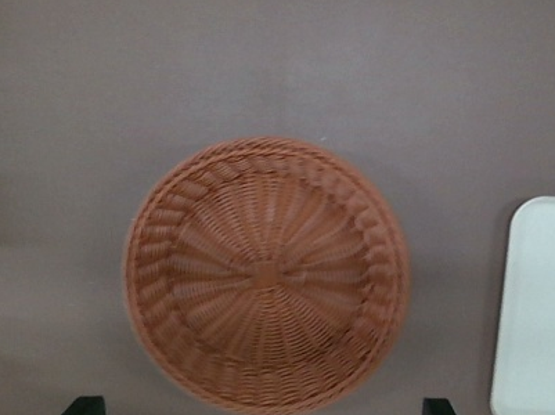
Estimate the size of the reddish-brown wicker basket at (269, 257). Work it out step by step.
Real size ≈ 28.9 cm
Edges: (166, 176), (367, 376)
Size in pixels = √((367 − 166)² + (376 − 176)²) = 284 px
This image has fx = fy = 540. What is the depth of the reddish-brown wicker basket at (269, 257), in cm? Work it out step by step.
Depth = focal length × real size / size in pixels = 540 × 28.9 / 284 = 55.0 cm
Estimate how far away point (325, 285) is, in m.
0.591
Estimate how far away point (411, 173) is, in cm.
58.4
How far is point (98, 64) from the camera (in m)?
0.575
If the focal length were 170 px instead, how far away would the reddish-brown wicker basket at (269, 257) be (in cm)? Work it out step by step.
Depth = focal length × real size / size in pixels = 170 × 28.9 / 284 = 17.3 cm
